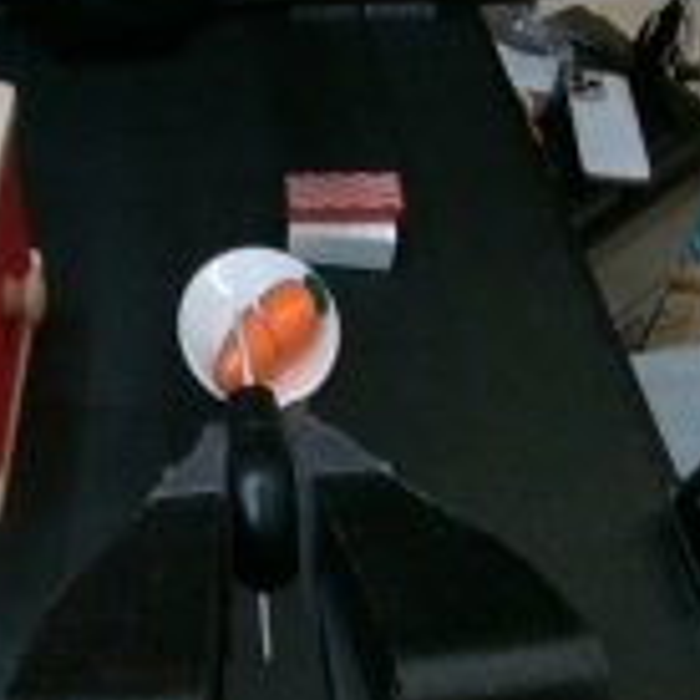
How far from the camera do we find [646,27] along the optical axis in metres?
0.980

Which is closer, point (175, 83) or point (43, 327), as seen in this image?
point (43, 327)

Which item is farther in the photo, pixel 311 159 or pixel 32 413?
pixel 311 159

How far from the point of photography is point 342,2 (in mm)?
680

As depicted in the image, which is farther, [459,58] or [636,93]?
[636,93]

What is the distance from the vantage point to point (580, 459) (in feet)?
1.594

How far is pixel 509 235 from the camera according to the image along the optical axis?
57.0 cm

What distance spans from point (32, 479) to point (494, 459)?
0.263 meters

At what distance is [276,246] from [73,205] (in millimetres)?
140

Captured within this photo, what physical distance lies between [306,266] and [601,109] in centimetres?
50.5

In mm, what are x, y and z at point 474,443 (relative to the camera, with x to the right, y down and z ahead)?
(71, 41, 479)

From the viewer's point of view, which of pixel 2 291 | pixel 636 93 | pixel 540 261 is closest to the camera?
pixel 2 291

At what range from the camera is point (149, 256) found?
1.680 ft

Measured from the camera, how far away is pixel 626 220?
878 mm

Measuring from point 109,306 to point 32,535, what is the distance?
0.125m

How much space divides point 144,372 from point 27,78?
0.235 metres

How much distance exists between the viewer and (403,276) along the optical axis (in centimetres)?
53.7

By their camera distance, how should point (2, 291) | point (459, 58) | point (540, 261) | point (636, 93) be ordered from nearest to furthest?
1. point (2, 291)
2. point (540, 261)
3. point (459, 58)
4. point (636, 93)

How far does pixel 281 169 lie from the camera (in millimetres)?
570

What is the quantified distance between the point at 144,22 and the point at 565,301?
0.345m

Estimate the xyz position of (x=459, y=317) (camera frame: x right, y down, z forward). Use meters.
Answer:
(0.069, -0.016, 0.527)

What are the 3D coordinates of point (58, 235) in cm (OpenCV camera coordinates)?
(-19.4, -5.7, 50.9)

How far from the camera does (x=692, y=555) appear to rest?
0.454 m
